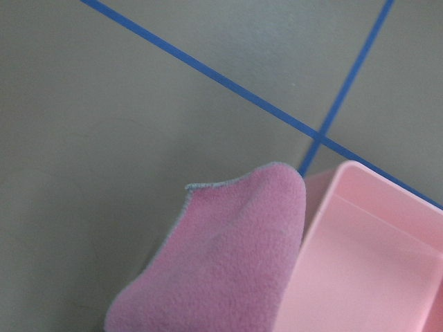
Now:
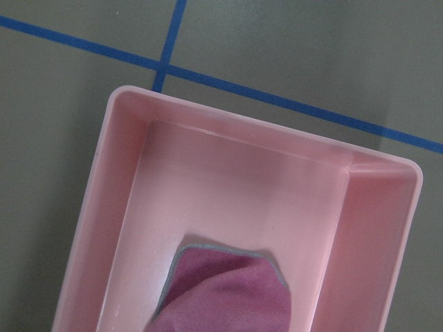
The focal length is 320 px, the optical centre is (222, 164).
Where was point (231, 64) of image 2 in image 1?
[372, 148]
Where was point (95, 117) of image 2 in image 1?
[257, 167]
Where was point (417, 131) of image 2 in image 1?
out of view
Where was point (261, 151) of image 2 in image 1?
[385, 226]
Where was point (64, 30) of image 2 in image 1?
[246, 87]
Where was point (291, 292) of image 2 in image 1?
out of view
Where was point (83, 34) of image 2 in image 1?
[261, 94]
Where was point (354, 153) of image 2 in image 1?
out of view
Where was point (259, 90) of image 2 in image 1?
[390, 174]
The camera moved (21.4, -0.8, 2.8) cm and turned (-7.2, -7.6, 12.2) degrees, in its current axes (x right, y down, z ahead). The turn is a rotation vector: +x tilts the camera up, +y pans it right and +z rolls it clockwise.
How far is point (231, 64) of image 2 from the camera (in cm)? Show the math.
Same point in image 1: (372, 148)
Lens distortion: small
Corrected for the turn = (372, 148) rotated by (7.2, 7.6, -12.2) degrees = (419, 65)
Shift in x = 419 - 231 = 188 px
Pixels from centre = 419 - 222 = 197 px
Depth = (focal length · move right - pixels from centre · move ahead) / shift = (320 · 21.4 - 197 · 2.8) / 188 = (6848 - 551.6) / 188 = 6296.4 / 188 = 33.5 cm
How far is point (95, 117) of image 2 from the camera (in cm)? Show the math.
Same point in image 1: (257, 167)
Lens distortion: small
Corrected for the turn = (257, 167) rotated by (7.2, 7.6, -12.2) degrees = (297, 114)
Shift in x = 297 - 95 = 202 px
Pixels from centre = 297 - 222 = 75 px
Depth = (focal length · move right - pixels from centre · move ahead) / shift = (320 · 21.4 - 75 · 2.8) / 202 = (6848 - 210) / 202 = 6638 / 202 = 32.9 cm
